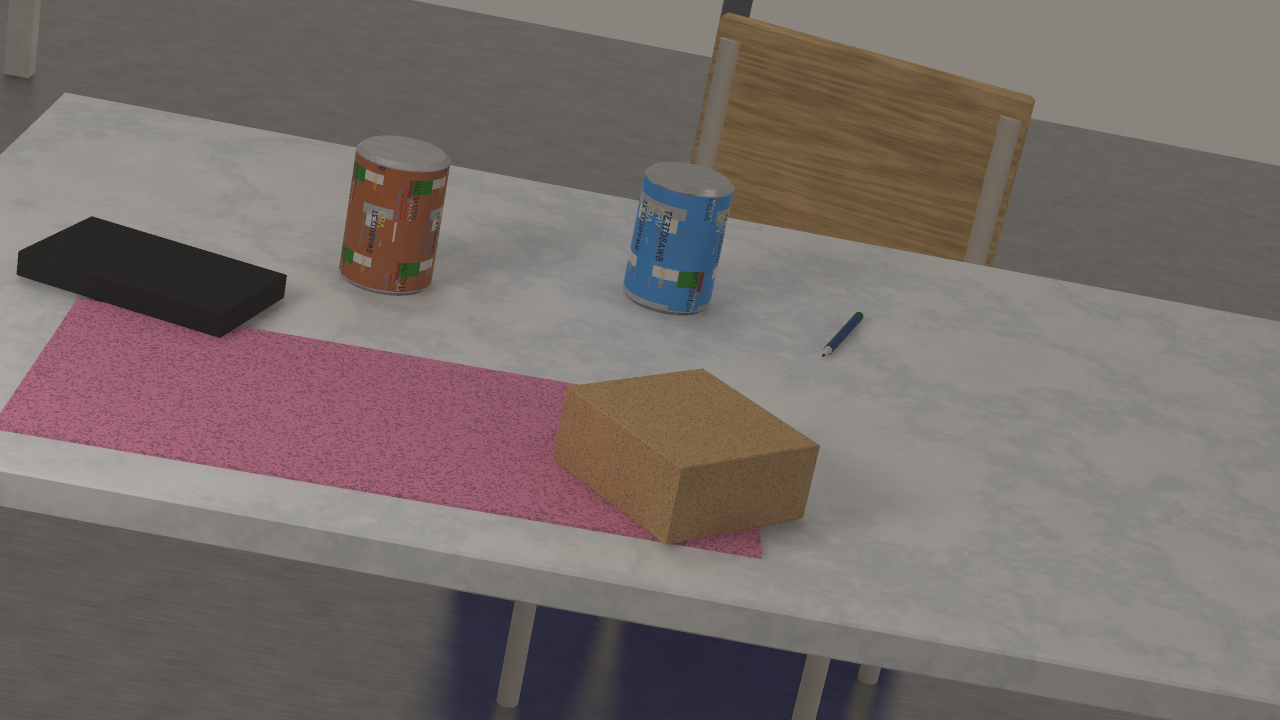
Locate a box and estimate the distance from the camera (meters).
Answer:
(152, 276), 1.656 meters

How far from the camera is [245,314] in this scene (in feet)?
5.43

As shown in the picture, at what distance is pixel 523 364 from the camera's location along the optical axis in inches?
66.53

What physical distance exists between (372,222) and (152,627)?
1309 millimetres

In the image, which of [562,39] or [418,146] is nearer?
[418,146]

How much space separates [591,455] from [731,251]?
0.55 metres

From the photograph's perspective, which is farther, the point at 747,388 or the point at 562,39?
the point at 562,39

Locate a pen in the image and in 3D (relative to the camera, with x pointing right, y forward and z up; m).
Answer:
(842, 334), at (0.167, 1.853, 0.021)

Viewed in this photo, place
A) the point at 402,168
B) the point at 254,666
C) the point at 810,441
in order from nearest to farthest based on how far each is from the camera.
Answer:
the point at 810,441
the point at 402,168
the point at 254,666

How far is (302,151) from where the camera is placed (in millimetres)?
2054

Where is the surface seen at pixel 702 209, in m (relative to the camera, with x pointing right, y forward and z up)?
(0.050, 1.806, 0.121)

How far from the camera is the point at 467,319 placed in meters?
1.75

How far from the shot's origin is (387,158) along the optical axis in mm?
1729

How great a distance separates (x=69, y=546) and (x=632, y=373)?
5.121ft

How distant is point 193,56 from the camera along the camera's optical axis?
17.263ft

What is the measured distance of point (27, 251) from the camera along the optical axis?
165.6cm

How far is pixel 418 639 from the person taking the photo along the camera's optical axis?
2.99 metres

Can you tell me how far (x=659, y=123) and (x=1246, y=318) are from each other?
3.43 meters

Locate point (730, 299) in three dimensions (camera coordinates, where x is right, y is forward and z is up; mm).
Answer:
(77, 1903, 51)
